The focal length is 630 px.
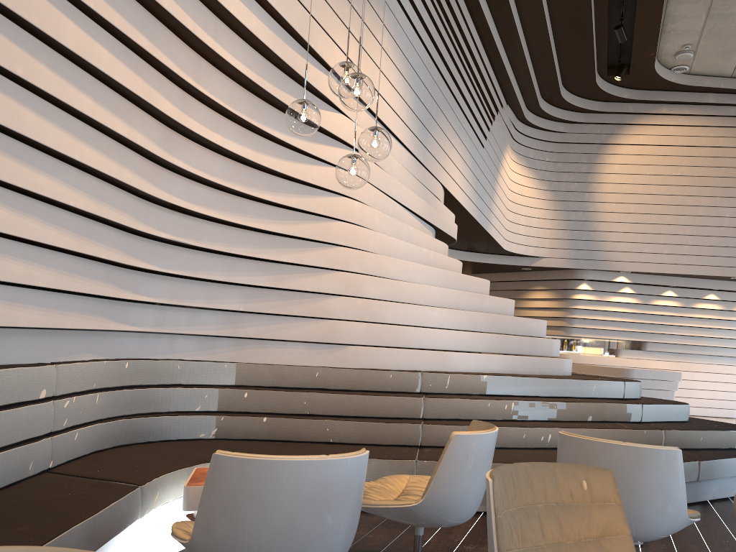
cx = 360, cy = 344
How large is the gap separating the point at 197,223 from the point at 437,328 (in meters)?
2.47

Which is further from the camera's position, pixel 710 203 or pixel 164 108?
pixel 710 203

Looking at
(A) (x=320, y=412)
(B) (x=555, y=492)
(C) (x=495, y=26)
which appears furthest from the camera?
(C) (x=495, y=26)

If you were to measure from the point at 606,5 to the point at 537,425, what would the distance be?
6.83 meters

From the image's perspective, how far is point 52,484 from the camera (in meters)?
2.89

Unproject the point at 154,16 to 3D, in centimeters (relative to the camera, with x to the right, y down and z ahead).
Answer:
(-94, -149, 287)

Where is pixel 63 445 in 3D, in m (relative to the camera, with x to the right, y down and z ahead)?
(-1.52, 0.52, 3.25)

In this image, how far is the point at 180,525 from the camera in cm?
233

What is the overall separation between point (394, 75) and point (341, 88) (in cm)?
269

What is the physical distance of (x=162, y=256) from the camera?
12.2 ft

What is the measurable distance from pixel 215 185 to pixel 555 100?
367 inches

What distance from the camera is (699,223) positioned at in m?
11.6

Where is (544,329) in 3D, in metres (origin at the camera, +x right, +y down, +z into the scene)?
(1.80, -0.15, 6.22)

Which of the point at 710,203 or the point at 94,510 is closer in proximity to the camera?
the point at 94,510

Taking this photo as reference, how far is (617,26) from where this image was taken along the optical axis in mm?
9224

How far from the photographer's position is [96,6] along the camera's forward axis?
8.15 ft

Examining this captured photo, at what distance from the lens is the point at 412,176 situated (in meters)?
5.96

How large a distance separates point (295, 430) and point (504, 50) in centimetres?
715

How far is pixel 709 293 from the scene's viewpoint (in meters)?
12.3

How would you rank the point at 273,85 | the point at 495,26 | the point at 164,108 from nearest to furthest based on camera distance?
the point at 164,108 < the point at 273,85 < the point at 495,26

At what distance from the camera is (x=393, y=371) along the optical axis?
4.84 m

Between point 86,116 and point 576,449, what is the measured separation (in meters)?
2.62

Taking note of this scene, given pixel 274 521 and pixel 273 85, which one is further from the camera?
pixel 273 85
